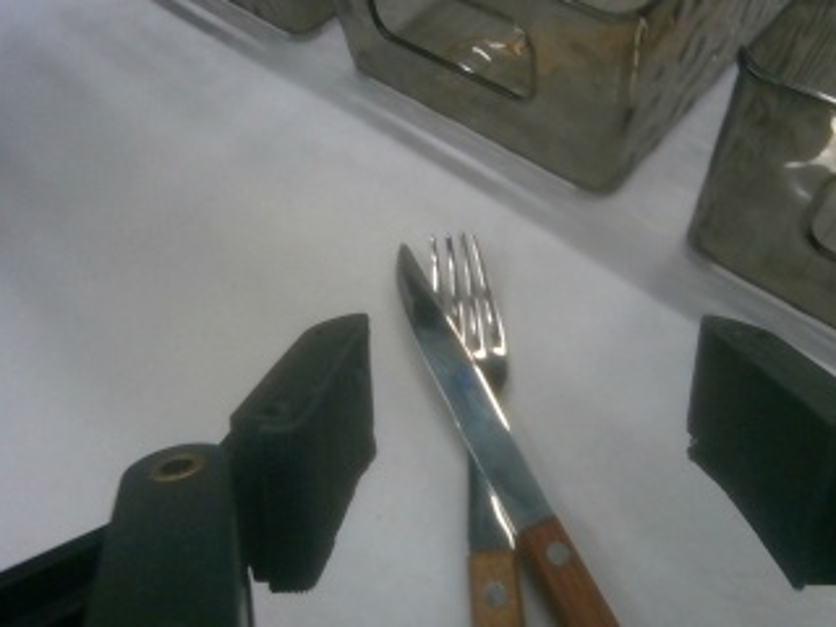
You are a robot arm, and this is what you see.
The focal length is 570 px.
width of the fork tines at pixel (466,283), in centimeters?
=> 1.7cm
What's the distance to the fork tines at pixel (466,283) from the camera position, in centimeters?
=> 20.9cm
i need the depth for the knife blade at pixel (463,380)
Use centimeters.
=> 18.5cm
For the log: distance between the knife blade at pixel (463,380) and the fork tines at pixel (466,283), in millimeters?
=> 41mm
